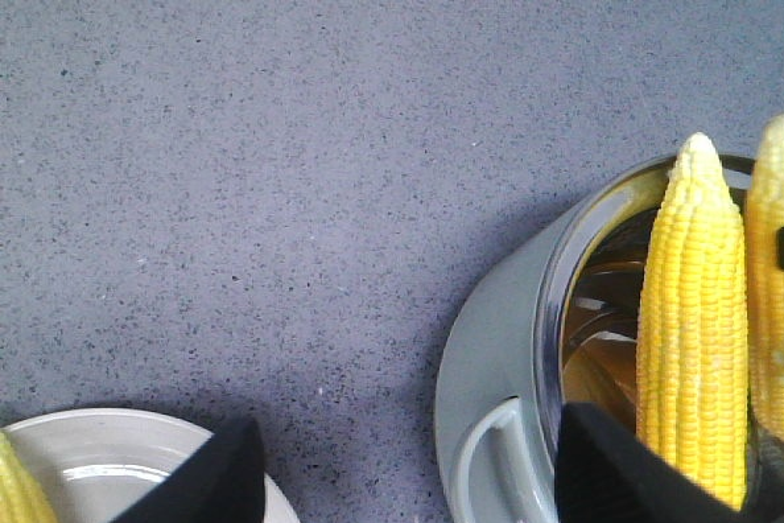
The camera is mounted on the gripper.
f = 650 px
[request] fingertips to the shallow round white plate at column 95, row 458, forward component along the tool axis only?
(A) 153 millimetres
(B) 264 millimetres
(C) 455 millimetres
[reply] A
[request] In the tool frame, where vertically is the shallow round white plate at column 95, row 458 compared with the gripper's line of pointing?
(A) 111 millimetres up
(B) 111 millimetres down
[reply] B
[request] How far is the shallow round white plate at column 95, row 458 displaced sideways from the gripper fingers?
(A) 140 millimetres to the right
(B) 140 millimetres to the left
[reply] B
